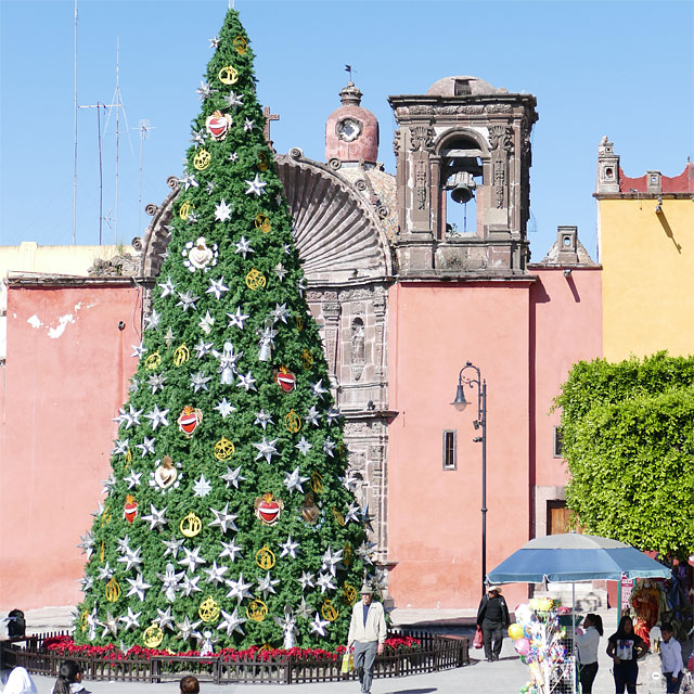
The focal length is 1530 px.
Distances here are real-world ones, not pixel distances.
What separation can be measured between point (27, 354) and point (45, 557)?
15.0 feet

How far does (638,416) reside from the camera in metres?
26.6

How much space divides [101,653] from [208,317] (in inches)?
173

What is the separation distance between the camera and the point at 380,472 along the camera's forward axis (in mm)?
33000

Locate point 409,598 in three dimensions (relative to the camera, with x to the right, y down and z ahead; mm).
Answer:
(1306, 5260, 32156)

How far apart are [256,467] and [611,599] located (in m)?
14.7

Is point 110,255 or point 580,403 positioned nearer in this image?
point 580,403

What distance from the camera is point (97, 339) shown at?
34.3m

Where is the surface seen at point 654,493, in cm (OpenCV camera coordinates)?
(525, 251, 2620)

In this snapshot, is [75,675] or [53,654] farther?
[53,654]

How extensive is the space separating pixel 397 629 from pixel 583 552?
363 inches

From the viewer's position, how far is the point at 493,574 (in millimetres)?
18109

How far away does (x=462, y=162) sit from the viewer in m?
34.7

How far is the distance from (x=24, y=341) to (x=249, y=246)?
15851mm

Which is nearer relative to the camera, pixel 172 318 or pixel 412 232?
pixel 172 318

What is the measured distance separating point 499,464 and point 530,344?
2689 mm

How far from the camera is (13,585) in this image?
33.5 meters

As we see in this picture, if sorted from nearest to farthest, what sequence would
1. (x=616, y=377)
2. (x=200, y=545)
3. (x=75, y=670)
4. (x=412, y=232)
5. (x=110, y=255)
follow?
(x=75, y=670) < (x=200, y=545) < (x=616, y=377) < (x=412, y=232) < (x=110, y=255)

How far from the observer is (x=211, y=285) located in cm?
1970

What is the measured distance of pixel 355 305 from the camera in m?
34.1

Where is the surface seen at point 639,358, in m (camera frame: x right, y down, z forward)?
(6.21, 0.24, 32.59)

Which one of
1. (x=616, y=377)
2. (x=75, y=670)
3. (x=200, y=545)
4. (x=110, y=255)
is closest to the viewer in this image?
(x=75, y=670)

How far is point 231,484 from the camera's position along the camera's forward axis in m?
19.0
